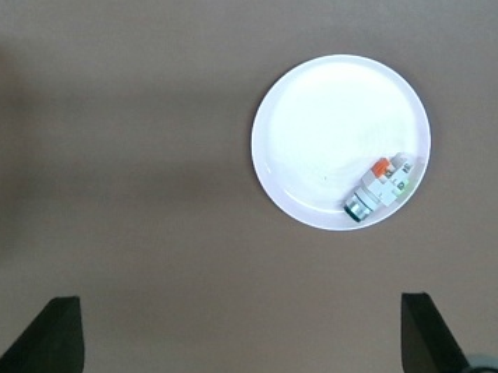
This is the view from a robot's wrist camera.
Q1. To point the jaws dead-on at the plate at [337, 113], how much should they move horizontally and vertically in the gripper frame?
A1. Just 78 mm to the right and 7 mm up.

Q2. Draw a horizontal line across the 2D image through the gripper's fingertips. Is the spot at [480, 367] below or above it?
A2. The spot at [480, 367] appears below the gripper's fingertips in the 2D image.

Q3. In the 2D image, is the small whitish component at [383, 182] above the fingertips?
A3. Yes.

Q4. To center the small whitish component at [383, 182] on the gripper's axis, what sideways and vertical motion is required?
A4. The in-plane displacement from the gripper axis to the small whitish component at [383, 182] amounts to 122 mm to the right and 59 mm down.

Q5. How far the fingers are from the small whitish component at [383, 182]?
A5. Distance is 399 mm.

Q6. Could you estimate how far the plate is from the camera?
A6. I'd estimate 565 mm.

